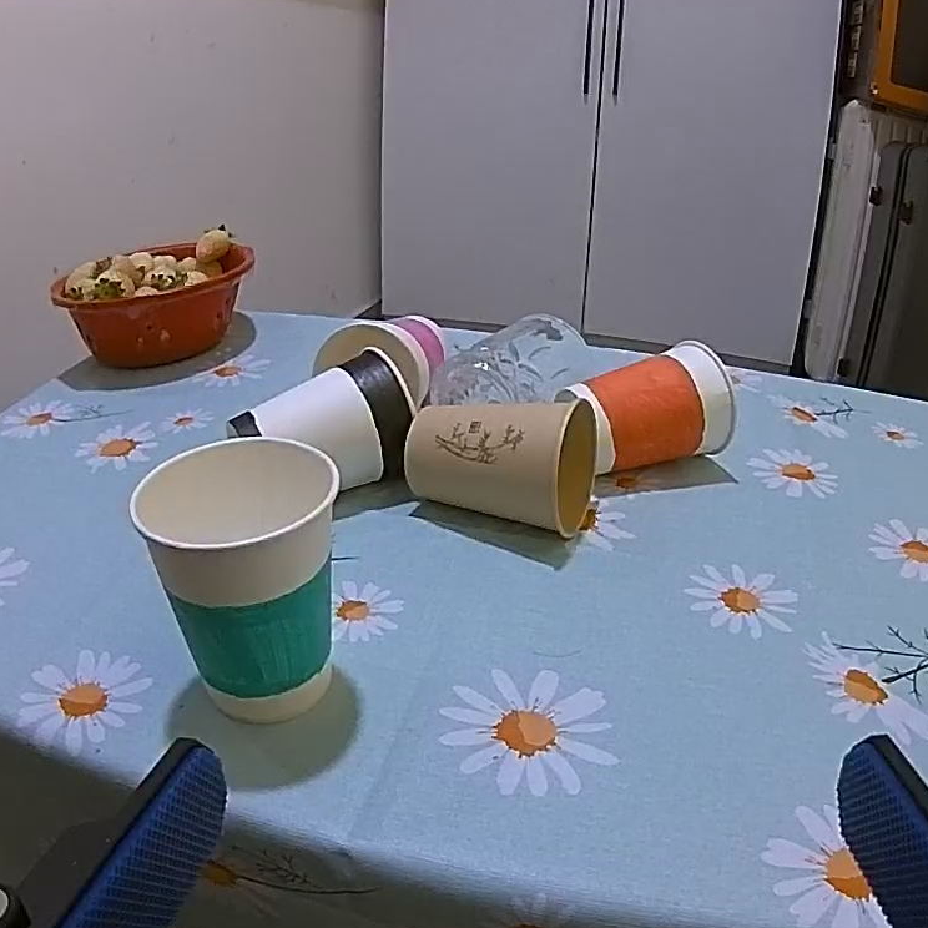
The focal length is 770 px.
1. Along the image's horizontal, which way should someone push the teal-banded paper cup near 275,645 to move it toward the kraft cup near 524,459, left or right?
right
2. Suppose the teal-banded paper cup near 275,645 gets nudged to the right in the picture; would it end up more centred?
yes
3. In pixel coordinates with the origin at the top-left and y increasing downward, which has the larger y value: the teal-banded paper cup near 275,645 or the kraft cup near 524,459?
the teal-banded paper cup
